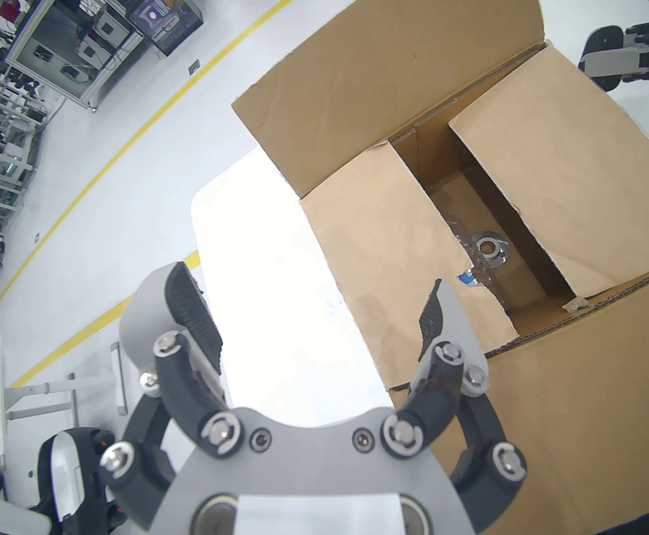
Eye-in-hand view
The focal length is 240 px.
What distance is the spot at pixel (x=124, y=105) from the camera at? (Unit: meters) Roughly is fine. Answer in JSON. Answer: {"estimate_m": 2.20}
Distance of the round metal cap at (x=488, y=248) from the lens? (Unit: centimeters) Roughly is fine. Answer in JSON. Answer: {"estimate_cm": 34}
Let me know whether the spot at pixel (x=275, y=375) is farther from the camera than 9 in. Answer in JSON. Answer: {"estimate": true}
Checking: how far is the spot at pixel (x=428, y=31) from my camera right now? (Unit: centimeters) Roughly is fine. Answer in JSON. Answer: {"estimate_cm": 21}
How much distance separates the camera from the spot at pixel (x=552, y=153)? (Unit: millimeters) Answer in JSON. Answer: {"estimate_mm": 214}
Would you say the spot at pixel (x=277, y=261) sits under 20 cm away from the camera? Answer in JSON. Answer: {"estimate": false}
